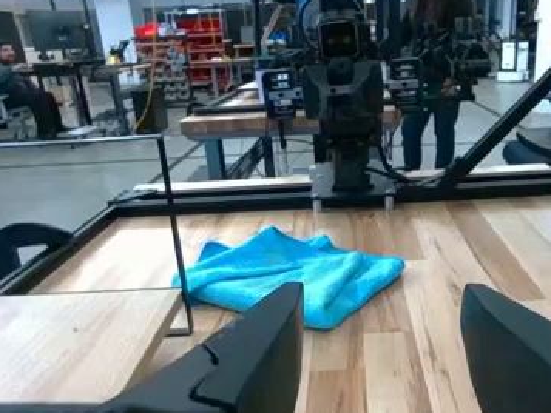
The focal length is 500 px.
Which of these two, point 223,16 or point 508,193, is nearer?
point 508,193

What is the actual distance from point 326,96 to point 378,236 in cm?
19.0

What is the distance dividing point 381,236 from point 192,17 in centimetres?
452.6

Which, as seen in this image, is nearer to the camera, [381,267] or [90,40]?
[381,267]

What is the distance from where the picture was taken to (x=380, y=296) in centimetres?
49.3

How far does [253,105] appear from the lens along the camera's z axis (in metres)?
2.12

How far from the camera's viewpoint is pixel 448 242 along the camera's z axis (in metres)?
0.60

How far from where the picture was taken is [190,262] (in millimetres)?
626

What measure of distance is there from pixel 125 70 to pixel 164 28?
53.1cm

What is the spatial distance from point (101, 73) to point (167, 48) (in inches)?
26.64

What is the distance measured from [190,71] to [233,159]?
2.81 metres

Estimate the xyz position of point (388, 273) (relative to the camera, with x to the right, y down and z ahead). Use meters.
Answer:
(0.119, 0.070, 0.512)

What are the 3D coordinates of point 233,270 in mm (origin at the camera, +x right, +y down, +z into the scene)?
(-42, 68, 537)

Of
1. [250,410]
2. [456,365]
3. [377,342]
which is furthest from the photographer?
[377,342]

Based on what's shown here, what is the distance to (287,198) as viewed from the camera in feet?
2.58

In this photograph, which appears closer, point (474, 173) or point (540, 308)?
point (540, 308)

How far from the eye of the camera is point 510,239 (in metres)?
0.58

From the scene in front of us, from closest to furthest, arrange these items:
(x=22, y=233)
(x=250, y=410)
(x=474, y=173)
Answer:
(x=250, y=410) < (x=22, y=233) < (x=474, y=173)

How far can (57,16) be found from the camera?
4827mm

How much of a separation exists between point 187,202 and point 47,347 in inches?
17.49

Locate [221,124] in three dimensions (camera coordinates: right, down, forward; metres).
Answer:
(-0.189, -0.300, 1.880)

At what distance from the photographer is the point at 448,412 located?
1.075 feet

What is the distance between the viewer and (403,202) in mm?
754
